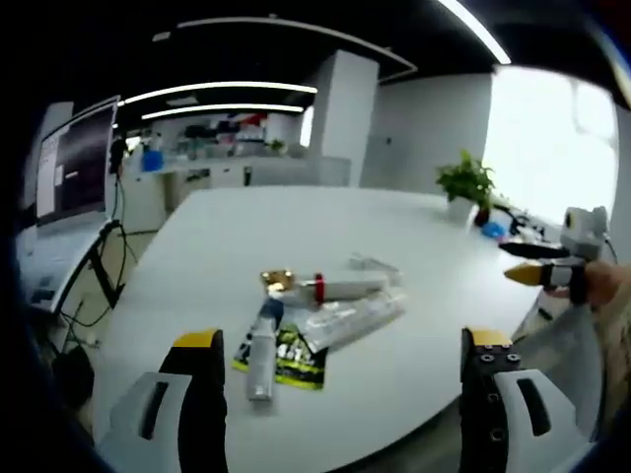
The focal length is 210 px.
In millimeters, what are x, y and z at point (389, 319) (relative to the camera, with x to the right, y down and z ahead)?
(89, 127, 320)

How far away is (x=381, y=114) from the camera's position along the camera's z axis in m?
3.139

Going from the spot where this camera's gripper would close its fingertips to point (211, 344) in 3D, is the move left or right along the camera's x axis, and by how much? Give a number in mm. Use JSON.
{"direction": "left", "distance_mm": 58}

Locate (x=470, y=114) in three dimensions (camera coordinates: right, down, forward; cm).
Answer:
(166.5, -158.1, 182.6)

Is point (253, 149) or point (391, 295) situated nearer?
point (391, 295)

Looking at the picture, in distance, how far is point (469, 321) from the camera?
318mm

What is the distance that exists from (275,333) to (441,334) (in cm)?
26.0

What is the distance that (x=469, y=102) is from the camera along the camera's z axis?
1.778 metres

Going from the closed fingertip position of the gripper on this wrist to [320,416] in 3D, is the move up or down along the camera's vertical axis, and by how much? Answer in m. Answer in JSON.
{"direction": "down", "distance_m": 0.136}

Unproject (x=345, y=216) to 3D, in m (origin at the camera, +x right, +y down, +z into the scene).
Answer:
(0.035, -0.097, 0.764)

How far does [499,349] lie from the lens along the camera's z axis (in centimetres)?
6.8

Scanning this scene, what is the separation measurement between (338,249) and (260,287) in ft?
0.755

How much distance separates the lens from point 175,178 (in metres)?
2.104

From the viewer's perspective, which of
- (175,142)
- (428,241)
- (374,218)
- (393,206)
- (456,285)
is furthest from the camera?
(175,142)

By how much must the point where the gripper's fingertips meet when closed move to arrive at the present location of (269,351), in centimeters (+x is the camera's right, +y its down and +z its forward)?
(-7.4, 7.5, 8.6)

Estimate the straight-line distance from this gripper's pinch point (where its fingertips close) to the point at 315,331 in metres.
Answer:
0.156

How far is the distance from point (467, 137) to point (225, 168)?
285.0 cm

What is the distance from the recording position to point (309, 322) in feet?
0.951

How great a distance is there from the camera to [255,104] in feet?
14.138

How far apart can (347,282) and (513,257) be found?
77.7cm

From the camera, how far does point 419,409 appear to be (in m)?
0.175

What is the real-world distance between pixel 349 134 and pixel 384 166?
37.15 inches

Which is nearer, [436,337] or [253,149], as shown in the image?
[436,337]

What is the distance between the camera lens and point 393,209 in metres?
0.960

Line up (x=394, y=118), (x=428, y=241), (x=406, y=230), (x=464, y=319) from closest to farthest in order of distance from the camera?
(x=464, y=319), (x=428, y=241), (x=406, y=230), (x=394, y=118)

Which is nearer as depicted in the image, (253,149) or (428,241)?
(428,241)

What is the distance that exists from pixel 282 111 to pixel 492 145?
4.943m
